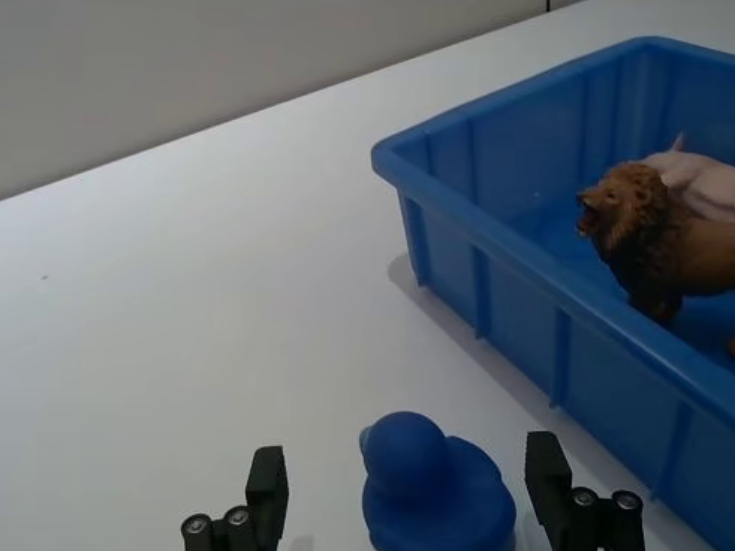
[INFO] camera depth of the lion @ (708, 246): 20.0 centimetres
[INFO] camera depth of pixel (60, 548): 21.1 centimetres
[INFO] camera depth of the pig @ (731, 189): 26.0 centimetres
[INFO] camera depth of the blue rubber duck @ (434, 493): 16.7 centimetres
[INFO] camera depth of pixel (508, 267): 19.1 centimetres
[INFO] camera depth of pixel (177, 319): 29.8 centimetres
